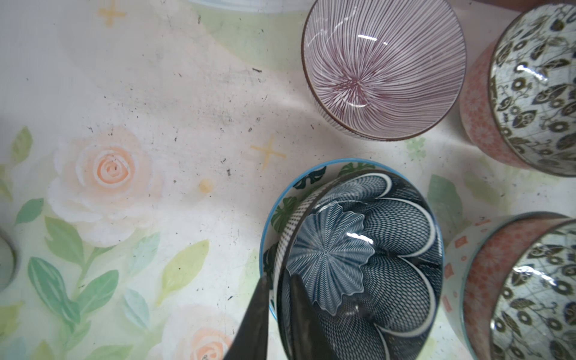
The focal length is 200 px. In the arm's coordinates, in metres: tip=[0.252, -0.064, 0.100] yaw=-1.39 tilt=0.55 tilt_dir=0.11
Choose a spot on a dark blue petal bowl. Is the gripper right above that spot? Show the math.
Dark blue petal bowl: pixel (367, 259)
Going straight down, the gripper lands at: (278, 285)
Gap right in the image ~ 0.068 m
Gap up in the image ~ -0.004 m
Image right, in the arm's axes = (cos(yaw), sin(yaw)) = (cos(-1.39), sin(-1.39)) = (0.180, -0.984)
Image up, in the arm's axes = (-sin(yaw), cos(yaw)) = (0.984, 0.180)
Move = gap right * image right + gap up * image up = 0.068 * (0.180, -0.984) + (-0.004) * (0.984, 0.180) = (0.008, -0.068) m
Goal = tip + move = (0.252, -0.064) + (0.008, -0.068) = (0.260, -0.132) m
Length of the move = sqrt(0.008**2 + (-0.068)**2) = 0.068 m
Lined up (within 0.02 m)? 0.068 >= 0.02, so no
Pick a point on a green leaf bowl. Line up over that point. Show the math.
Green leaf bowl: pixel (280, 214)
Going straight down, the gripper lands at: (278, 285)
Gap right in the image ~ 0.002 m
Gap up in the image ~ 0.029 m
Image right, in the arm's axes = (cos(yaw), sin(yaw)) = (cos(-1.39), sin(-1.39)) = (0.180, -0.984)
Image up, in the arm's axes = (-sin(yaw), cos(yaw)) = (0.984, 0.180)
Move = gap right * image right + gap up * image up = 0.002 * (0.180, -0.984) + 0.029 * (0.984, 0.180) = (0.029, 0.003) m
Goal = tip + move = (0.252, -0.064) + (0.029, 0.003) = (0.281, -0.061) m
Length of the move = sqrt(0.029**2 + 0.003**2) = 0.029 m
Lined up before moving (within 0.02 m)? 0.029 >= 0.02, so no
